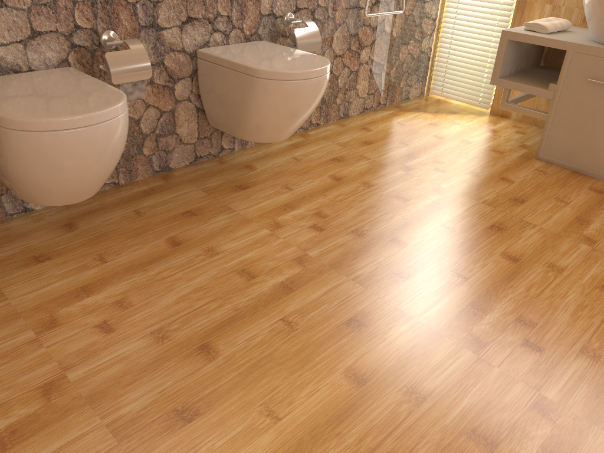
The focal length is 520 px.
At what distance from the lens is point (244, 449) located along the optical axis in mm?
1125

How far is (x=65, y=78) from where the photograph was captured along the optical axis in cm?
168

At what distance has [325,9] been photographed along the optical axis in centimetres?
256

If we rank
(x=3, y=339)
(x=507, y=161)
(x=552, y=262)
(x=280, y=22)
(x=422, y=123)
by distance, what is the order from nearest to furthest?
(x=3, y=339) < (x=552, y=262) < (x=280, y=22) < (x=507, y=161) < (x=422, y=123)

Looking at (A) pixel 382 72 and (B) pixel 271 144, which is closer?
(B) pixel 271 144

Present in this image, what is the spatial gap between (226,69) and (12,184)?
0.88 meters

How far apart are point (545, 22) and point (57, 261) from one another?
2459 mm

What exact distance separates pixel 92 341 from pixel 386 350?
784 mm

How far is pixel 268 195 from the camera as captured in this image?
2160 mm

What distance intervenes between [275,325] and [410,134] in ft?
5.70

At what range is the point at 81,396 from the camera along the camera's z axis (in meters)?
1.23

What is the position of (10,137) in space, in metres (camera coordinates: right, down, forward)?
(-0.77, -0.24, 1.38)

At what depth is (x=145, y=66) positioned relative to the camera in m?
1.85

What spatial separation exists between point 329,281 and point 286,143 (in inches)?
46.6

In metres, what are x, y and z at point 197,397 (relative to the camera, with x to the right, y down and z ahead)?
(-0.25, 0.41, 1.24)

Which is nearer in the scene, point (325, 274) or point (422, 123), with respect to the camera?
point (325, 274)

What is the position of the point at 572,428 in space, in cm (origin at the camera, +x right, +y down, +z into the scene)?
(63, 47, 121)

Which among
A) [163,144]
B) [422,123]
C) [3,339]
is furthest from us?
[422,123]

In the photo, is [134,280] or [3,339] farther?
[134,280]

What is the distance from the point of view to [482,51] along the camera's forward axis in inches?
125

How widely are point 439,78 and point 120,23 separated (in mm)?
2229

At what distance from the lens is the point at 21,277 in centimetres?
161

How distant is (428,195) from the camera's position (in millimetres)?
2231
